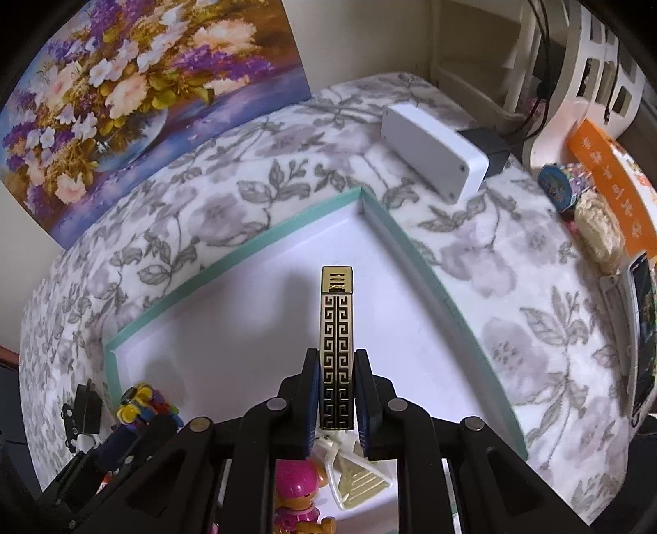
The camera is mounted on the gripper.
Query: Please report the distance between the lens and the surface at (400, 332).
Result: Maybe 16.6 centimeters.
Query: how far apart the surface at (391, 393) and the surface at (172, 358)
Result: I get 19.1 centimeters.
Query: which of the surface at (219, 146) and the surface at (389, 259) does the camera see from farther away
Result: I think the surface at (219, 146).
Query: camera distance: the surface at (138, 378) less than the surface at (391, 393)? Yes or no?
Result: no
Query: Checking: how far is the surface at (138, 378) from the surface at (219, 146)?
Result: Close to 30.3 centimeters.
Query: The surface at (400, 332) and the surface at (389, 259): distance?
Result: Approximately 5.5 centimeters.
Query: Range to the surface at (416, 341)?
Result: 16.2 centimeters or so.
